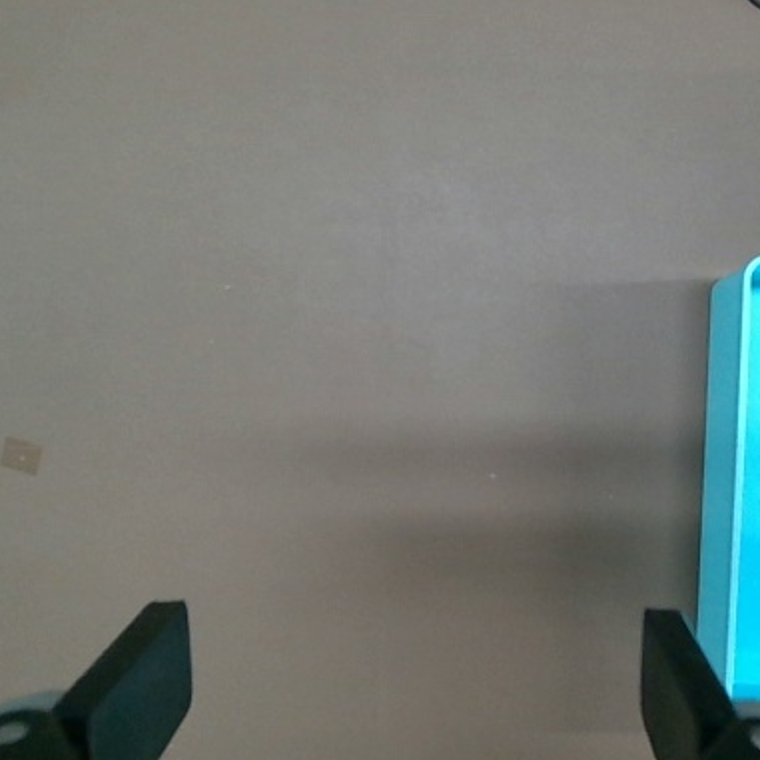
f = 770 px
- From this vantage point, how far off is the cyan bin at (723, 465) in metres? A rough figure will do.
- Somewhere near 0.49 meters.
- Which way should the end effector shift to line up with the cyan bin at (723, 465), left or right?
- For the cyan bin at (723, 465), it's right.
